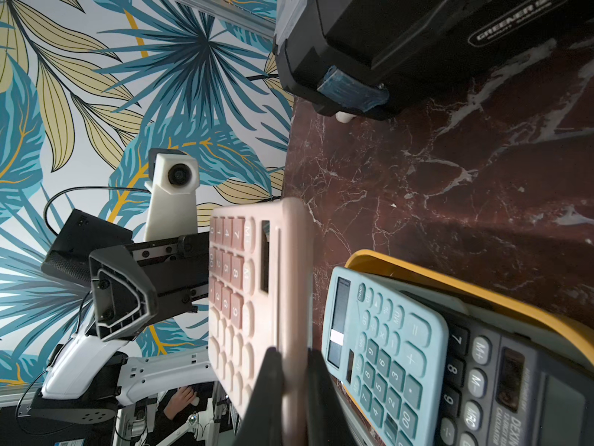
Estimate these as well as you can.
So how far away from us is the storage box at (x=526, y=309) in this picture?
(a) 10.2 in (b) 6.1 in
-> (b) 6.1 in
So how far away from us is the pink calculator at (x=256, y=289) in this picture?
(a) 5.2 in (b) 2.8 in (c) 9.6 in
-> (a) 5.2 in
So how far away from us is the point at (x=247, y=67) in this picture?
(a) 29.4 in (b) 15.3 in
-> (a) 29.4 in
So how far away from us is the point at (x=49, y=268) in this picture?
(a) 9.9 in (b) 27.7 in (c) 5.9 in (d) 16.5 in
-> (a) 9.9 in
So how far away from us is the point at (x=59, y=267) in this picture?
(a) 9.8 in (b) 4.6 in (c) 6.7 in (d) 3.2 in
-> (a) 9.8 in
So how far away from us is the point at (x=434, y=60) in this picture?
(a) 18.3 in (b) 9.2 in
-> (b) 9.2 in
